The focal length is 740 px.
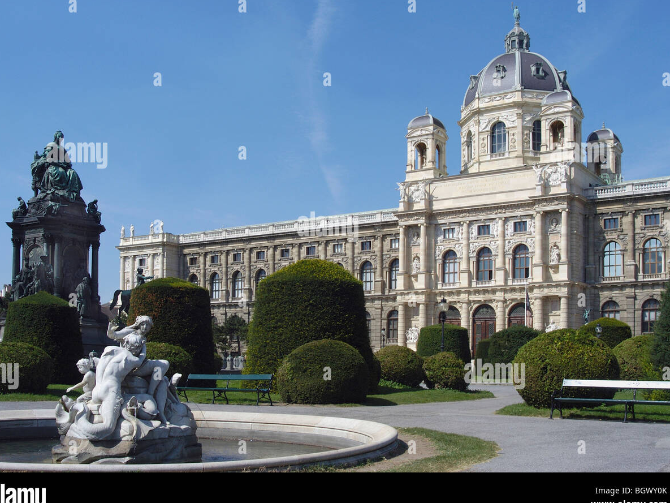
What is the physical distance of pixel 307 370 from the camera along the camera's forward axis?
66.6 feet

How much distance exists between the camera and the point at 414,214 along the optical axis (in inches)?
2522

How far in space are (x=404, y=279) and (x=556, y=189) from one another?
14.8m

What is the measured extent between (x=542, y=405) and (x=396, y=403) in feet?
15.5

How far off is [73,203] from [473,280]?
4050 cm

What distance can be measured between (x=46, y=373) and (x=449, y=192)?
4640 cm

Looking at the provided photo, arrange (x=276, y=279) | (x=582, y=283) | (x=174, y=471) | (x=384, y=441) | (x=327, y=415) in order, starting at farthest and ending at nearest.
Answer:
(x=582, y=283)
(x=276, y=279)
(x=327, y=415)
(x=384, y=441)
(x=174, y=471)

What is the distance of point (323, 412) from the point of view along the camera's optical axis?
1808 centimetres

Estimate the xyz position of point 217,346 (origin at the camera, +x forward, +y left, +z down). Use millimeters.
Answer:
(65816, 10550, 8523)

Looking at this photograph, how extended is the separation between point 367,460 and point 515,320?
167 ft

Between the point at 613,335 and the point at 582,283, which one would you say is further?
the point at 582,283

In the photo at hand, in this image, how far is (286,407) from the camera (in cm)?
1949

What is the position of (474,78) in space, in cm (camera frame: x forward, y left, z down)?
(7256, -1369, -1703)

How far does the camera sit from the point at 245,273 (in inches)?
3035

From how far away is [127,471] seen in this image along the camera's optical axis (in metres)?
7.72

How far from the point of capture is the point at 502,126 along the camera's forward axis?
67.1 metres

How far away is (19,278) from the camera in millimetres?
26156

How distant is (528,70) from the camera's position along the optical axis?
2713 inches

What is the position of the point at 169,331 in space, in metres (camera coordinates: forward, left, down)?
(24.43, 5.50, 2.66)

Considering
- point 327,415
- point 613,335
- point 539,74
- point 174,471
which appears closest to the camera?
point 174,471

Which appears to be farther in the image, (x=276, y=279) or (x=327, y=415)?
(x=276, y=279)

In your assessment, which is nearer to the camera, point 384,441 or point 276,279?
point 384,441
